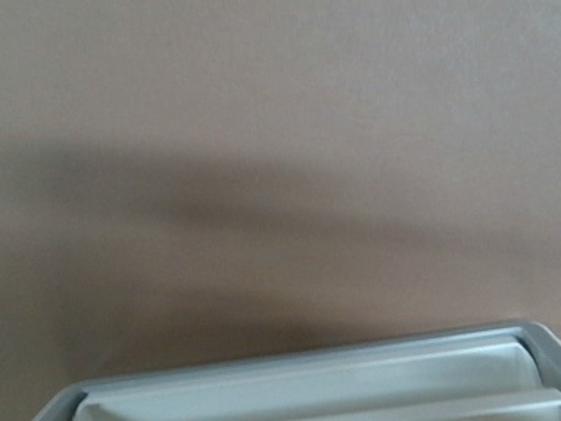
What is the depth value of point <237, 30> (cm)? 29.7 cm
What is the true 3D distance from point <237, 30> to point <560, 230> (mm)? 203 mm
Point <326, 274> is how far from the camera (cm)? 32.3 cm
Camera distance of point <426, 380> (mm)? 304 mm
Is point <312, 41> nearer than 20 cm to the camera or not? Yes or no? No
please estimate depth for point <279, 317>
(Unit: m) 0.330 m
